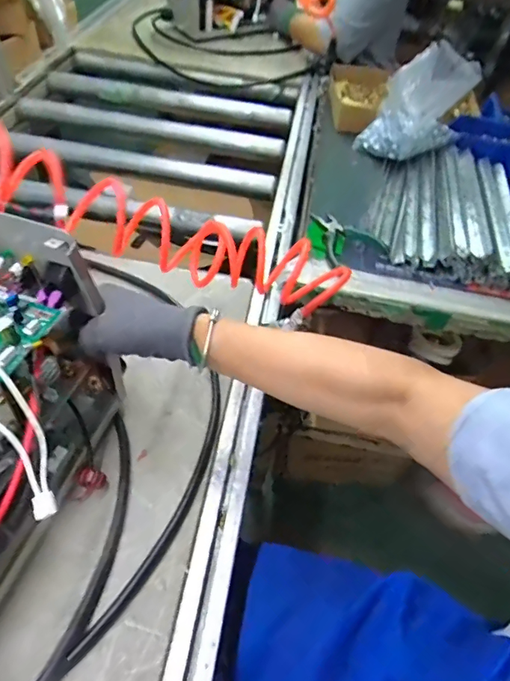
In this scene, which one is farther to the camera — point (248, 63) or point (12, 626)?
point (248, 63)

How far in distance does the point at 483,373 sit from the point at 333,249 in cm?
57.2

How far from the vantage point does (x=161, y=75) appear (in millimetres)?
1179

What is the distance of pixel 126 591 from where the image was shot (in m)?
0.410

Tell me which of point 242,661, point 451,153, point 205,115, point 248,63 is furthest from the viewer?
point 248,63

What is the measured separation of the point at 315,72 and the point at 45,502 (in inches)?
49.34

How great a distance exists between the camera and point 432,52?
2.694 feet

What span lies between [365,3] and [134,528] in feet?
4.268

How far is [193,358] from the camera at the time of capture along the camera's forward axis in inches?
15.96

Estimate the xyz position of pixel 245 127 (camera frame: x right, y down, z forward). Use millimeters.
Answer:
(-23, -527, 1144)

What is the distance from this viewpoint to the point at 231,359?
39.6 cm

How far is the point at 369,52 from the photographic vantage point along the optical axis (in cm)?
124.3

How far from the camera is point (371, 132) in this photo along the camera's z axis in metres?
0.916

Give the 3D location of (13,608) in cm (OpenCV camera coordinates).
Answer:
(-21.3, 23.5, 40.6)

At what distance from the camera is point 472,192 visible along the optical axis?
79.1 centimetres

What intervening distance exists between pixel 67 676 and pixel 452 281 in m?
0.663

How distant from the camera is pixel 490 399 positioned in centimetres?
29.6

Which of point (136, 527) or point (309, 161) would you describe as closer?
point (136, 527)

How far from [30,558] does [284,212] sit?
0.632m

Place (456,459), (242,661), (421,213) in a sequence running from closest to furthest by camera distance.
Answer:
1. (456,459)
2. (242,661)
3. (421,213)

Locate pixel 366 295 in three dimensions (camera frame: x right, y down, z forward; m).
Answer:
(0.161, -0.065, 0.672)

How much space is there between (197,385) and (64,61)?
1.107 metres

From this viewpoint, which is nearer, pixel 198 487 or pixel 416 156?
pixel 198 487
